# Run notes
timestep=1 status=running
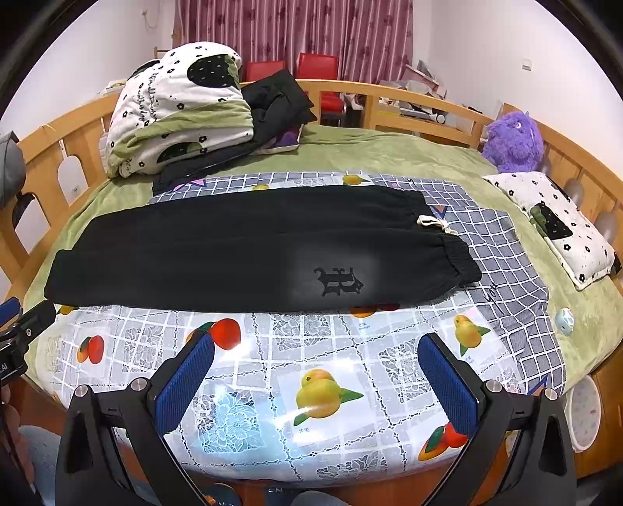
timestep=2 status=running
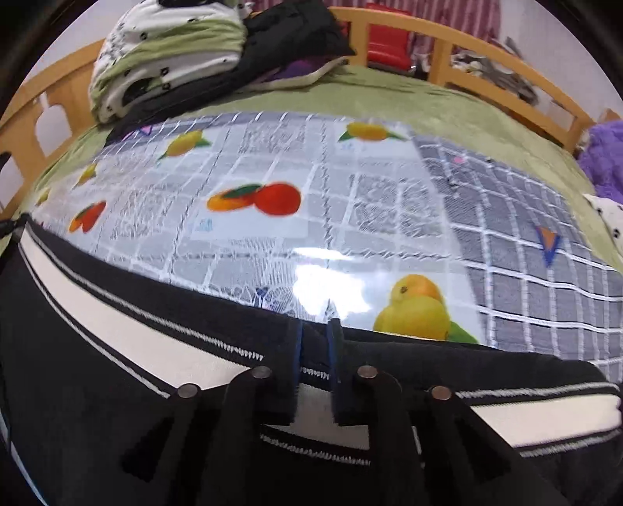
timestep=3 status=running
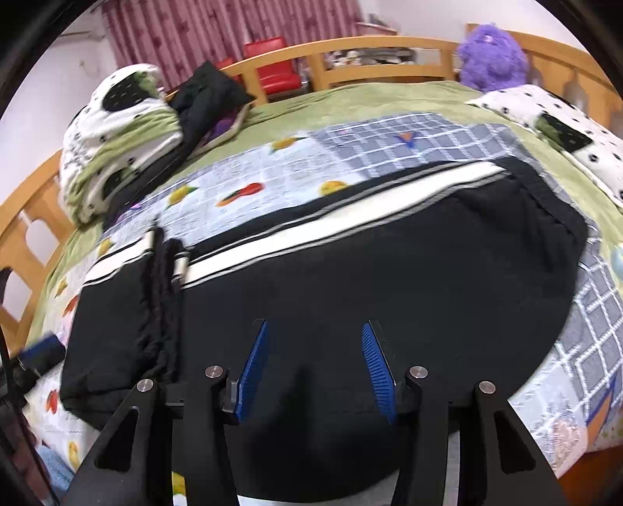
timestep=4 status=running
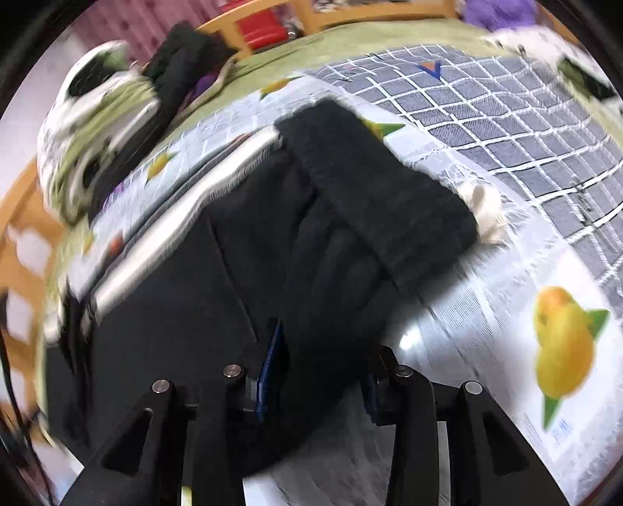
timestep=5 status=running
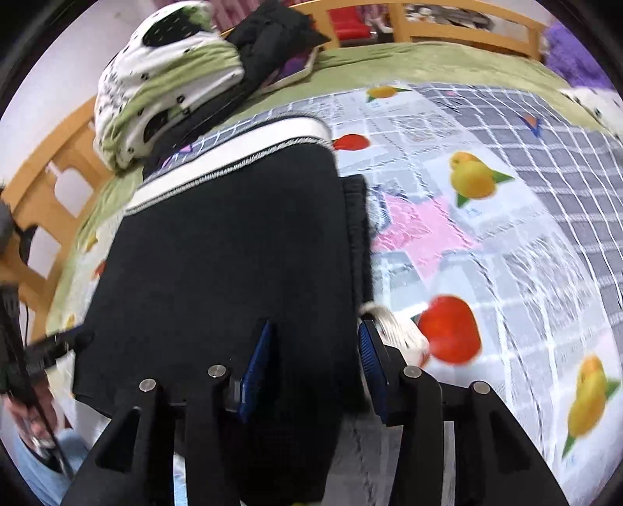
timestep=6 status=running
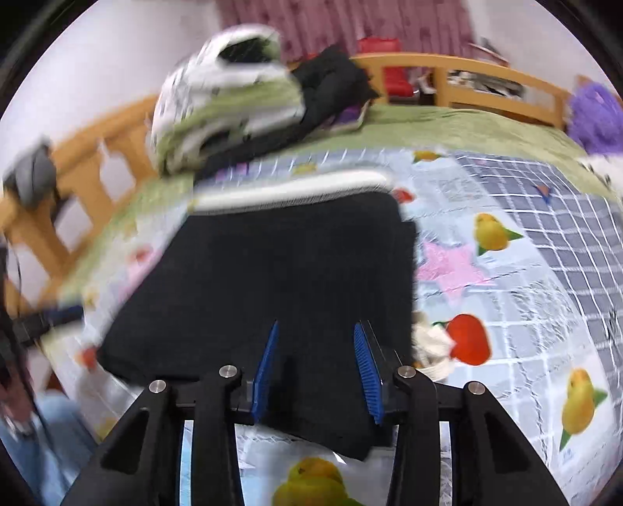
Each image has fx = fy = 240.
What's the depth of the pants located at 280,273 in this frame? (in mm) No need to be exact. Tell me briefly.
It's 183 mm away.

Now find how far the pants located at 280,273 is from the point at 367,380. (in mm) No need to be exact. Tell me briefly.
119 mm or so.

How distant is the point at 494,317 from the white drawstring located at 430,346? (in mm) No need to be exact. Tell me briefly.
It comes to 83 mm.

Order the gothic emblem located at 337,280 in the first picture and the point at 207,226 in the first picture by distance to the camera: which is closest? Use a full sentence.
The closer one is the gothic emblem located at 337,280 in the first picture.

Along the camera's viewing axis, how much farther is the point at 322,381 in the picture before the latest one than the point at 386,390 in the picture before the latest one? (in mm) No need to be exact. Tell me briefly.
It's 39 mm farther away.

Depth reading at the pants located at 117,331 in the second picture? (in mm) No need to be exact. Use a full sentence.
The camera is 126 mm from the pants located at 117,331 in the second picture.

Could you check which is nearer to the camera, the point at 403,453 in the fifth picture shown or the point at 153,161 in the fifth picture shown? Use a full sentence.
The point at 403,453 in the fifth picture shown is the nearer one.

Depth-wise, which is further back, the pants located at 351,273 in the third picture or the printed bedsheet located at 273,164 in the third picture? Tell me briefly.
The printed bedsheet.

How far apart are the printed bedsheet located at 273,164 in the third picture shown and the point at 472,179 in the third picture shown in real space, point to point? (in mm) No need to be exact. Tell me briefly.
I get 331 mm.

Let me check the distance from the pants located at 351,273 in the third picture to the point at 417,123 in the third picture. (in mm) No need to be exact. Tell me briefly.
Just about 451 mm.

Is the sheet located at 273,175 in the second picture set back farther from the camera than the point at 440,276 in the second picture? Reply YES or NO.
YES

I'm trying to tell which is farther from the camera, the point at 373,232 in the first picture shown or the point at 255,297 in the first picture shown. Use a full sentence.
The point at 373,232 in the first picture shown is further.

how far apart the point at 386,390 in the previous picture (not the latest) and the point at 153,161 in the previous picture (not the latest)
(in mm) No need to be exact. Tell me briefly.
Around 689 mm, point to point.

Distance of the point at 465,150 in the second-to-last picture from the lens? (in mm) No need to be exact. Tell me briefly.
Its depth is about 213 mm.

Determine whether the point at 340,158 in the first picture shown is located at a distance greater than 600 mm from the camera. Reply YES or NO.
YES

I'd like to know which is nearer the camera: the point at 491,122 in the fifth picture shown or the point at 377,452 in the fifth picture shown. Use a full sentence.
The point at 377,452 in the fifth picture shown is nearer.

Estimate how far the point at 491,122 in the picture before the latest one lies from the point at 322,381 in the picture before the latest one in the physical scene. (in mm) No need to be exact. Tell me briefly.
About 376 mm apart.

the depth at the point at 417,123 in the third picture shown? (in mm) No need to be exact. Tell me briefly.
I'd estimate 440 mm.

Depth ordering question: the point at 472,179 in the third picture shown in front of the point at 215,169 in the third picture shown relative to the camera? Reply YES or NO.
YES

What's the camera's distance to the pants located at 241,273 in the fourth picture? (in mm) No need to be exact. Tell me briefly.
Close to 157 mm.

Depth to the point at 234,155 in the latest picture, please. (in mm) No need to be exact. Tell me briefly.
Roughly 592 mm from the viewpoint.

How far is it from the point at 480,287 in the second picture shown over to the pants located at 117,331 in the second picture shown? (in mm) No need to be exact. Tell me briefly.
It comes to 274 mm.

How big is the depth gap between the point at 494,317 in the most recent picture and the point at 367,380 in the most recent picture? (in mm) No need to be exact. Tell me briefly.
Estimated 99 mm.

